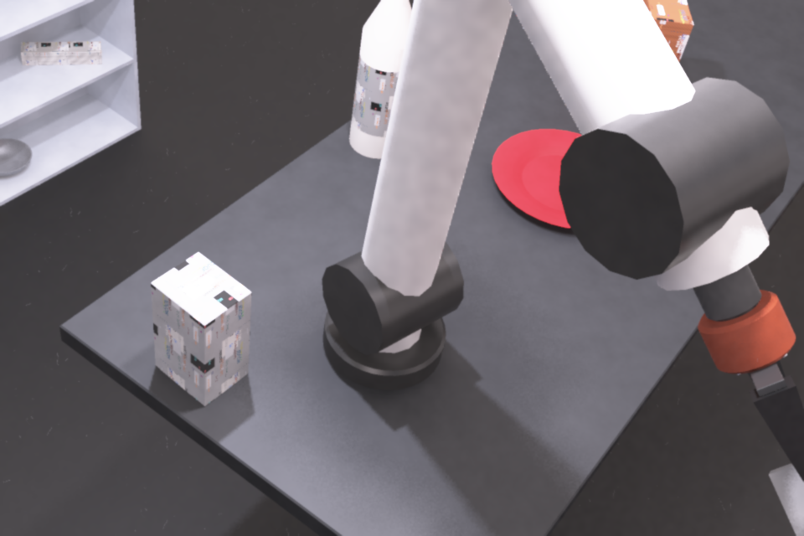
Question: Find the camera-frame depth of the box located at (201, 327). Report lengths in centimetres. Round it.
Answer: I'd say 106 centimeters.

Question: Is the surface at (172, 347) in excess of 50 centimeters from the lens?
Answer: yes

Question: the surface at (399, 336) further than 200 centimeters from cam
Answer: no

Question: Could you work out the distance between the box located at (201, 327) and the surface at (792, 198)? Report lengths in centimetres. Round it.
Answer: 95 centimeters or so.

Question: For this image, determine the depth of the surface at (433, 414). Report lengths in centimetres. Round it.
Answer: 118 centimeters from the camera.

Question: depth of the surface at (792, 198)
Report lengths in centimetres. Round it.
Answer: Close to 156 centimeters.

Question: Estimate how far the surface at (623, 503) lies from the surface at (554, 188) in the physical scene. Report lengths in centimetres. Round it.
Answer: Close to 82 centimeters.

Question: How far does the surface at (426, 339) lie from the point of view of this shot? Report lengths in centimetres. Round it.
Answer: Maybe 121 centimeters.

